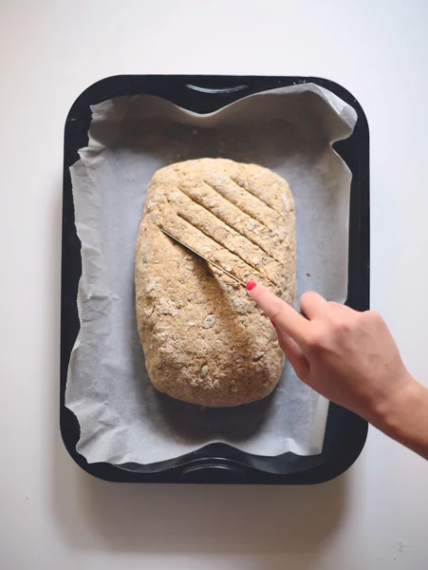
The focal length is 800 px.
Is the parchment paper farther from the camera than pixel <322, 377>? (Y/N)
Y.
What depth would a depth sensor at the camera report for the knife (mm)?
732 millimetres.
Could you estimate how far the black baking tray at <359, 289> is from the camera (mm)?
749 millimetres.
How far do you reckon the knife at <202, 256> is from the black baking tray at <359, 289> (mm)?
150 millimetres.
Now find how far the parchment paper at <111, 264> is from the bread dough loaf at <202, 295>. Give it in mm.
110 millimetres.
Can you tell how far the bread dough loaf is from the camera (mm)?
732 millimetres.
